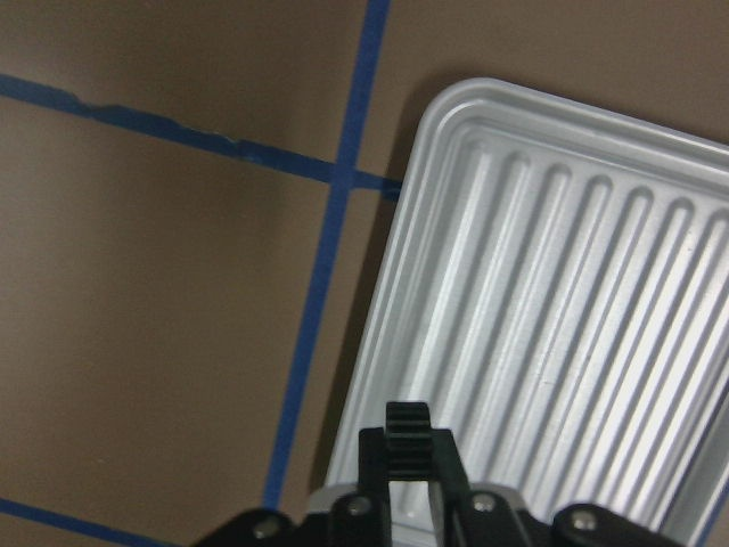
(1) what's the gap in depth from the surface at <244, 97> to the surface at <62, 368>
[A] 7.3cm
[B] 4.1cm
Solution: B
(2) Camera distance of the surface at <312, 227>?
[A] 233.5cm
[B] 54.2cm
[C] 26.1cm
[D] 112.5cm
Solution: C
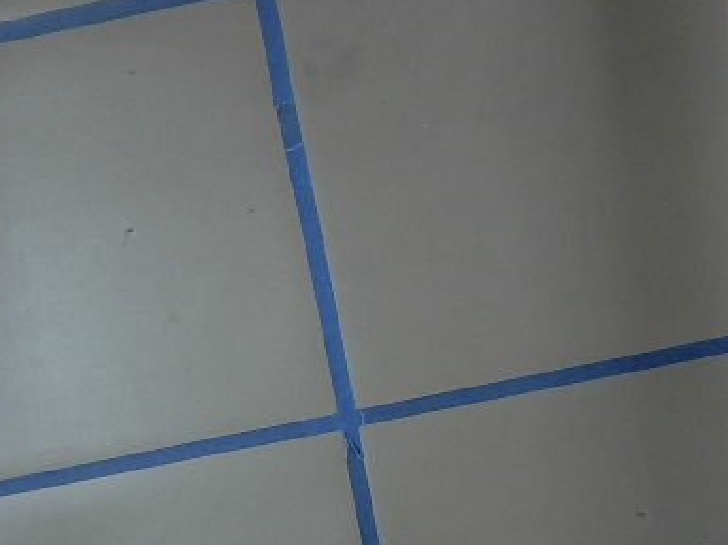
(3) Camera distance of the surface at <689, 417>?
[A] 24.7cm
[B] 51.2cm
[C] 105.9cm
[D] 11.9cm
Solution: B
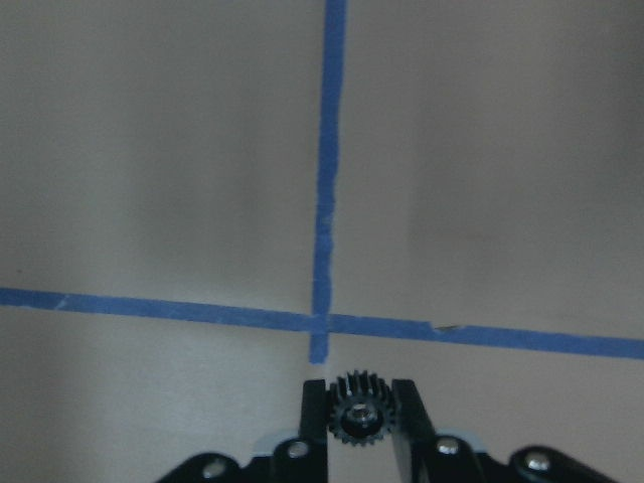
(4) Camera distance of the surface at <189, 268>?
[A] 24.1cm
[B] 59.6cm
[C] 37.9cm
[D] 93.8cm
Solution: A
